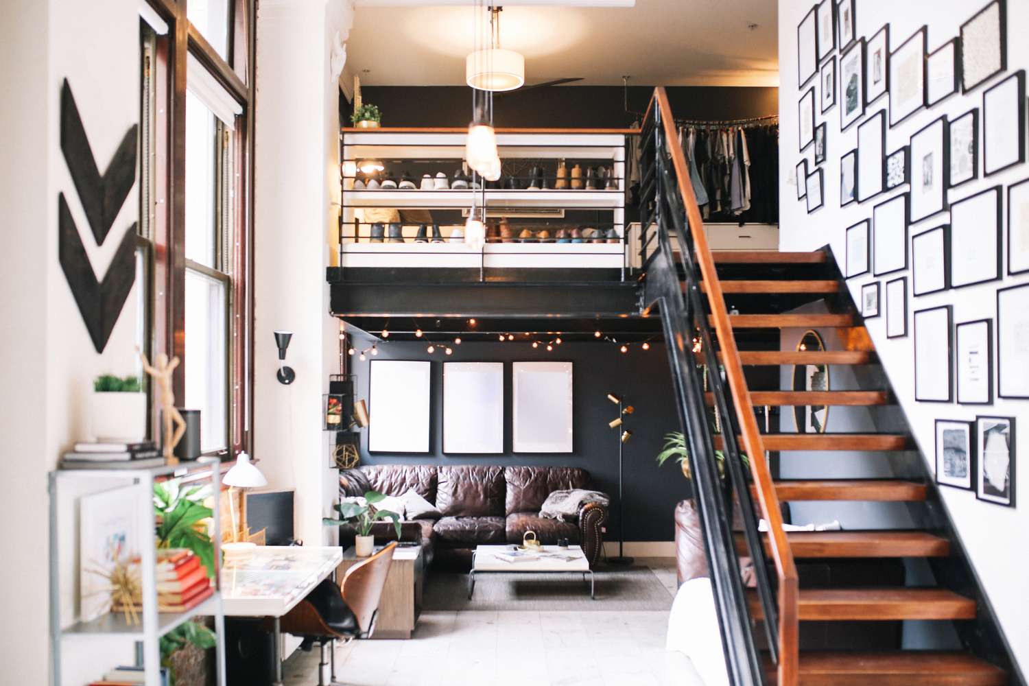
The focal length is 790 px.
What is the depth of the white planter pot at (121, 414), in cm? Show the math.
Opposite edges: (89, 417), (146, 417)
True size ≈ 18.0 cm
Size in the image = 146 − 89 = 57 px
Distance from the camera = focal length × true size ÷ size in the image = 790 × 18.0 ÷ 57 = 249.5 cm
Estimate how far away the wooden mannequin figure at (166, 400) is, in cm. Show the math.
Opposite edges: (142, 351), (169, 464)
True size ≈ 38.3 cm
Size in the image = √((169 − 142)² + (464 − 351)²) = 116 px
Distance from the camera = focal length × true size ÷ size in the image = 790 × 38.3 ÷ 116 = 260.8 cm
